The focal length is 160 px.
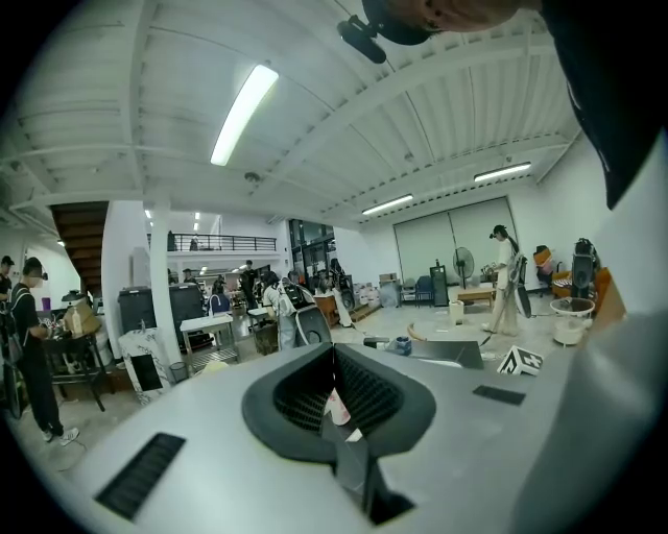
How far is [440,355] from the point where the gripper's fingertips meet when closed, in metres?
0.797

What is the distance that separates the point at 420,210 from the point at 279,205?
147.12 inches

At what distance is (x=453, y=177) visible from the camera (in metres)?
2.652

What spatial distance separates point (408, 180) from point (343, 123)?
1936 mm

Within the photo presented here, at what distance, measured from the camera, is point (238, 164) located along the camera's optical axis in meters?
1.813

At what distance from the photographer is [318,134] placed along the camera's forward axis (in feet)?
4.768

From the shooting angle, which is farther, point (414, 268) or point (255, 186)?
point (414, 268)

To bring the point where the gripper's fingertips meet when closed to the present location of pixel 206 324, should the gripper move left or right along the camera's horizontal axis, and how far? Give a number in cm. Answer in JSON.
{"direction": "left", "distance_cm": 169.3}

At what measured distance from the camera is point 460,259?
3.464 m

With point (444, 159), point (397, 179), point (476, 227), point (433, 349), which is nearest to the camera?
point (433, 349)

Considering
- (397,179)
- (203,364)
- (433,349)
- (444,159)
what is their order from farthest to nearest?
(397,179)
(444,159)
(203,364)
(433,349)

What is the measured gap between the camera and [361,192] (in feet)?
10.613

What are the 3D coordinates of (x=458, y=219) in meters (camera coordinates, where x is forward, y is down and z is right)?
(3.568, -1.294, 3.462)

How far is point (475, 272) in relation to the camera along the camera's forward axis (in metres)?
3.408

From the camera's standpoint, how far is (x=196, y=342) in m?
1.910

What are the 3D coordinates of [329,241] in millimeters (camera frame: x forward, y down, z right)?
(4799, -772, -102)

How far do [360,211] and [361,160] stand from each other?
5.401 feet

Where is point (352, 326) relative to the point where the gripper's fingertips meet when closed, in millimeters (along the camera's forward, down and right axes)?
(3218, 1281, 424)

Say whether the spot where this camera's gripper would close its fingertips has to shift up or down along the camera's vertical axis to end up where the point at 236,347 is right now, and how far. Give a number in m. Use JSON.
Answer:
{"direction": "down", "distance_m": 1.231}

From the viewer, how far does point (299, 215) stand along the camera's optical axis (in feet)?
11.589

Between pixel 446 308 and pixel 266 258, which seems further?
pixel 266 258

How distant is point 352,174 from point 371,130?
97.6 centimetres

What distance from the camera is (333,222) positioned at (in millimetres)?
4273

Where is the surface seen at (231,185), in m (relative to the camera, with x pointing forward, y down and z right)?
(2.222, -1.377, -1.709)

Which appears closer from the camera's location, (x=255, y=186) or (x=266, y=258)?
(x=255, y=186)

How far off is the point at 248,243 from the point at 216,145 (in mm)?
4156

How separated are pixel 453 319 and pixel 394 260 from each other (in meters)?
2.426
